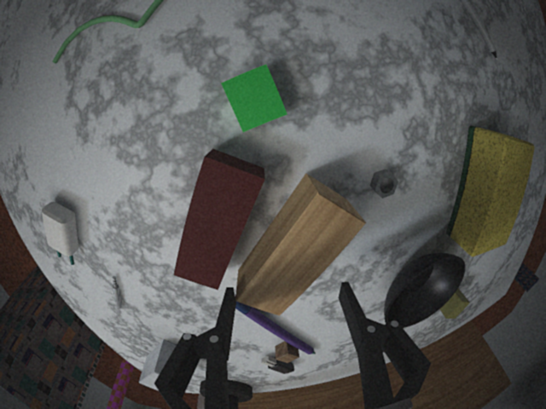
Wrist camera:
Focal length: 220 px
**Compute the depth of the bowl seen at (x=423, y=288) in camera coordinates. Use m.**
Roughly 0.187 m

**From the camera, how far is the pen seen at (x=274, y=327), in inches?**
Roughly 7.4 in

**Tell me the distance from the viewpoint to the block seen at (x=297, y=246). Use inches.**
Roughly 4.6 in

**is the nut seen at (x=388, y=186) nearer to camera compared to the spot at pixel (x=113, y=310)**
Yes

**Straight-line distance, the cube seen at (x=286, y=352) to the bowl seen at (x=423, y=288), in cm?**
Roughly 16.1 cm

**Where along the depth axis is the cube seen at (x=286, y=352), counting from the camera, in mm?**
Roughly 199 mm

